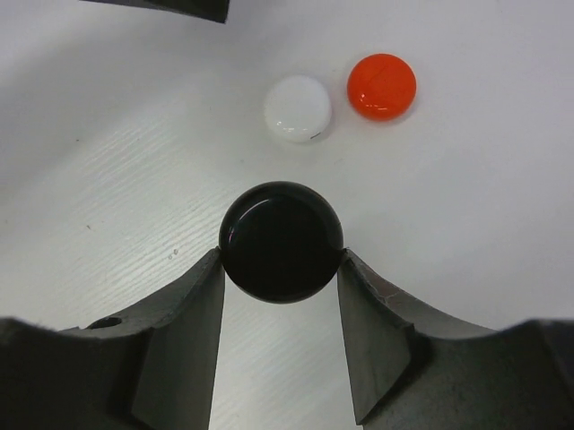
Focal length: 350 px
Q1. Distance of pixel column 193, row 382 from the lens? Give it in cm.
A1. about 8.7 centimeters

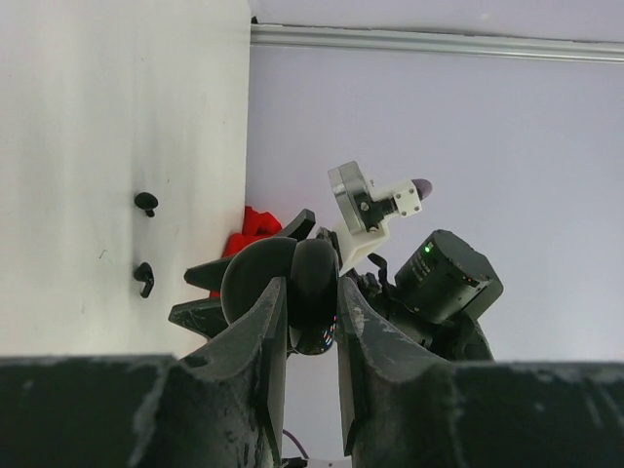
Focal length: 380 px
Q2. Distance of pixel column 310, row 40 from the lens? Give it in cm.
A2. about 76.6 centimeters

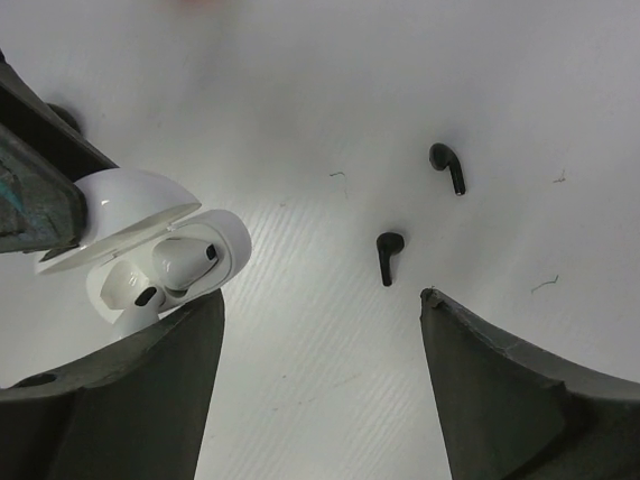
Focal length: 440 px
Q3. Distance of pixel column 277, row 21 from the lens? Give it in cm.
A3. about 26.4 centimeters

